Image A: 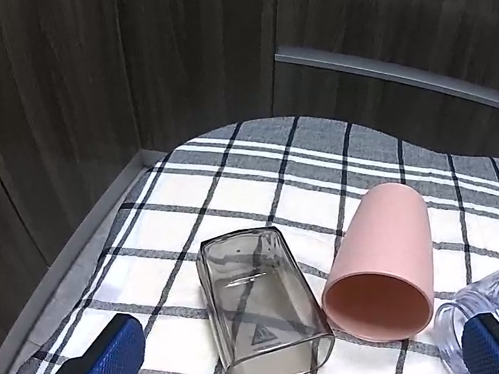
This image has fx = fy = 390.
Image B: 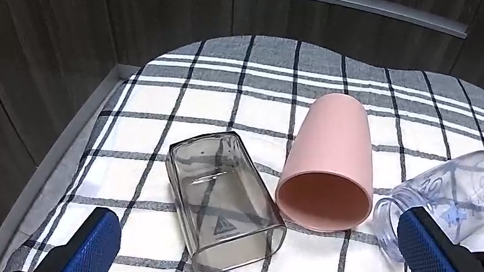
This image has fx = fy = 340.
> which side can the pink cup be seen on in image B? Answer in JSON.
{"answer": "right"}
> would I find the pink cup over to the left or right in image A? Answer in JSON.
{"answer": "right"}
